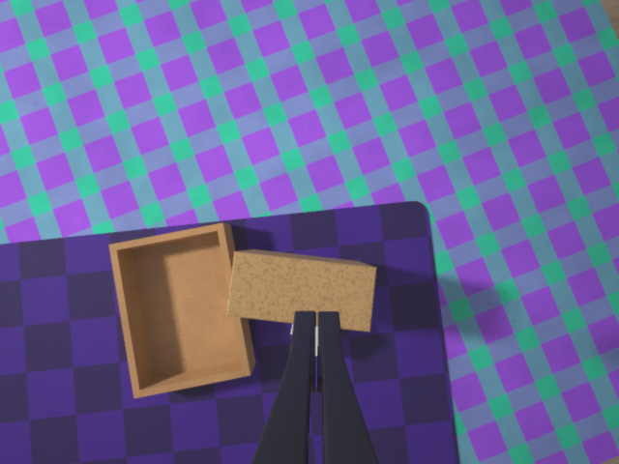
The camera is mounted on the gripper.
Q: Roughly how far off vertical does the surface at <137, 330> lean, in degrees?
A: About 0°.
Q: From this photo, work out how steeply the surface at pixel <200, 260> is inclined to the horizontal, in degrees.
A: About 0°.
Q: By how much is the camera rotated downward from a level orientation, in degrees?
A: About 88°.
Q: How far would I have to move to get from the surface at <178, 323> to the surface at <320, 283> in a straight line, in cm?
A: About 15cm.
